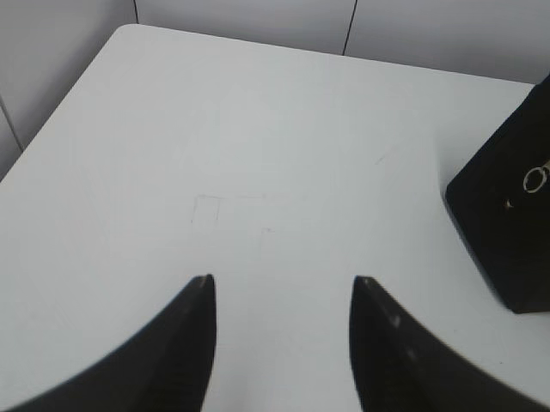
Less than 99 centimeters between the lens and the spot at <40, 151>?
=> yes
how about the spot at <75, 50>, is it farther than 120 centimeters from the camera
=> no
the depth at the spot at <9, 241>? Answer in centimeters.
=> 42.3 centimeters
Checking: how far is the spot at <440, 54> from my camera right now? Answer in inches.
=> 31.0 inches
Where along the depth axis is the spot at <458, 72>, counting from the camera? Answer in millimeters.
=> 805 millimeters
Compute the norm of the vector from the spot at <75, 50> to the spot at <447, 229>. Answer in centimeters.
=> 57.1 centimeters
